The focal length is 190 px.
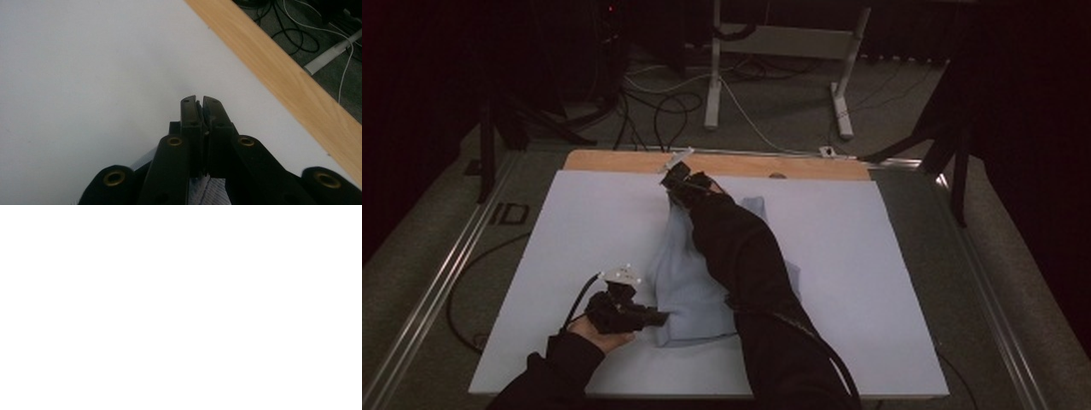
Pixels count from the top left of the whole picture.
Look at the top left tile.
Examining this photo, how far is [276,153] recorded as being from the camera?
18.6 centimetres

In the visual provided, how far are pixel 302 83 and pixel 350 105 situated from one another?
1.214 metres

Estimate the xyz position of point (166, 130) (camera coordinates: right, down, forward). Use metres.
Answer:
(-0.013, 0.027, 0.174)

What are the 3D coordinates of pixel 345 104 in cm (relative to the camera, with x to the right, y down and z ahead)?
(99.5, 1.4, 111.3)

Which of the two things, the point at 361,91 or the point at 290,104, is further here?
the point at 361,91

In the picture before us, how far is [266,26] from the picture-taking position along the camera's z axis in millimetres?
1284

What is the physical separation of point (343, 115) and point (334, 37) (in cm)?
154.8

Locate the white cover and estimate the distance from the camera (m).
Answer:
(86,64), 0.189 m

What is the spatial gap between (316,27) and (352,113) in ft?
2.288

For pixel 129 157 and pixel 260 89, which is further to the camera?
pixel 260 89

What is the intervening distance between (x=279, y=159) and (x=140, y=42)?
0.638 feet

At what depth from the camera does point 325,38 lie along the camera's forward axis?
52.99 inches

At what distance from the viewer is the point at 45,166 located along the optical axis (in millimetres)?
144

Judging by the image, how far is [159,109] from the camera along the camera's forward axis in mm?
183

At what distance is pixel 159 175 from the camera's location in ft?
0.183

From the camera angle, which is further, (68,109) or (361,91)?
(361,91)

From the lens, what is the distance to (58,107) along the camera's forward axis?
166mm

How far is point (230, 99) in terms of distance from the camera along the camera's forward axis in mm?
203
